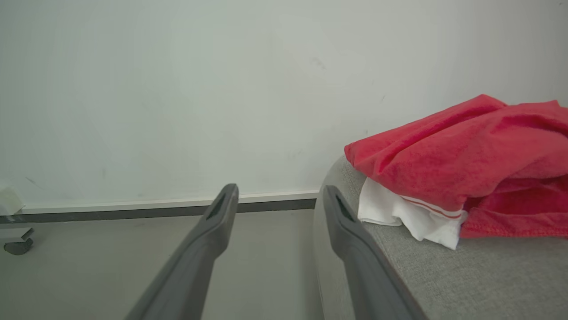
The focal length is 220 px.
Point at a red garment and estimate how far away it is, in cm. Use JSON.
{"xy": [476, 158], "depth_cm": 14.4}
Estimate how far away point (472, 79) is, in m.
0.491
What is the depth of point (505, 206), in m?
0.148
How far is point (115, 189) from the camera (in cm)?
66.4
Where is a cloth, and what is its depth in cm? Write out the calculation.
Pixel: (385, 209)
Edge pixels: (360, 197), (459, 231)
Size in pixels = sqrt((459 - 360)^2 + (231 - 197)^2) = 105 px
Actual size ≈ 9.5 cm
Depth = focal length * actual size / size in pixels = 220 * 9.5 / 105 = 19.9 cm
